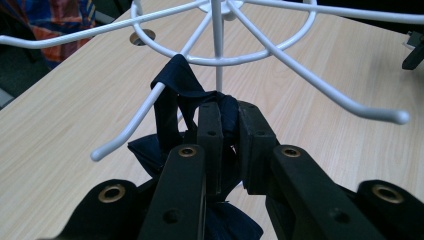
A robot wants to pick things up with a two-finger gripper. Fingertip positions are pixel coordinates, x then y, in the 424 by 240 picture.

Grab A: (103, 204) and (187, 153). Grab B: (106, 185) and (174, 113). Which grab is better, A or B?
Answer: B

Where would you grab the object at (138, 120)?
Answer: [[82, 214], [191, 97]]

